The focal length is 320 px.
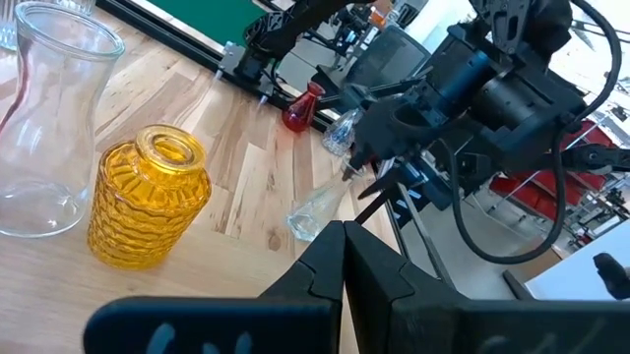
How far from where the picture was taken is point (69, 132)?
199 mm

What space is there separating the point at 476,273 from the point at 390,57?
196.1 centimetres

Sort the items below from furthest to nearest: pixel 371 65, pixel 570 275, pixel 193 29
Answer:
pixel 570 275, pixel 371 65, pixel 193 29

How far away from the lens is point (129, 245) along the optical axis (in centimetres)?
21.7

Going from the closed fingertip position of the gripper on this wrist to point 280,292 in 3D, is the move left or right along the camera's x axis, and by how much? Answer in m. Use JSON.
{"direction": "left", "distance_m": 0.017}

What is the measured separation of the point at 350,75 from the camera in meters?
2.715

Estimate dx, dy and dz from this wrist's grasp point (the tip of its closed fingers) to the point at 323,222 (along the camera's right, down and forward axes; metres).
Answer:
(-0.002, 0.038, 0.313)

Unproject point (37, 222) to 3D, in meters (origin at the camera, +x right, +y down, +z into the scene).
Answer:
(-0.198, 0.031, 0.224)

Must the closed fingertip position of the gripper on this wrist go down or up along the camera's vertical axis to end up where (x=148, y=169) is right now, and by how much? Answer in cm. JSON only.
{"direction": "up", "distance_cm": 2.5}

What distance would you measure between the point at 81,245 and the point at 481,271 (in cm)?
313.5

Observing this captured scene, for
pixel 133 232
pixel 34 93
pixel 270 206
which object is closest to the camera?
pixel 34 93

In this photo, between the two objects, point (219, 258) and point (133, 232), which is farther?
point (219, 258)

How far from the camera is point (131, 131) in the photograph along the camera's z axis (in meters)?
0.410

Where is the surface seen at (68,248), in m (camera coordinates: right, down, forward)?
(-0.175, 0.048, 0.223)

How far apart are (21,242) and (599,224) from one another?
517.3 centimetres

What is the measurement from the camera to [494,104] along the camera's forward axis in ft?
0.894

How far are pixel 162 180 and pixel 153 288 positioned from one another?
0.092 metres

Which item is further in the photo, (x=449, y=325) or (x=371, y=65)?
(x=371, y=65)

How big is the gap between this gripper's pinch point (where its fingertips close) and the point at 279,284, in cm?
5.0

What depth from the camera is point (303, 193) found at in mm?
534

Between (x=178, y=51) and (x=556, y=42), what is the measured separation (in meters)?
0.635

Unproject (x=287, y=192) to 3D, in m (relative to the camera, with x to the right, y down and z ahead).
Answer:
(-0.046, 0.020, 0.511)

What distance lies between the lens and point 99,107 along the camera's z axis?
16.08 inches

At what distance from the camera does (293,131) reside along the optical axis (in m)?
0.686

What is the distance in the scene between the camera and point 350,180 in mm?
402

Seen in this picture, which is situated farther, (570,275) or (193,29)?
(570,275)

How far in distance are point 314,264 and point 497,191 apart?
4.512 meters
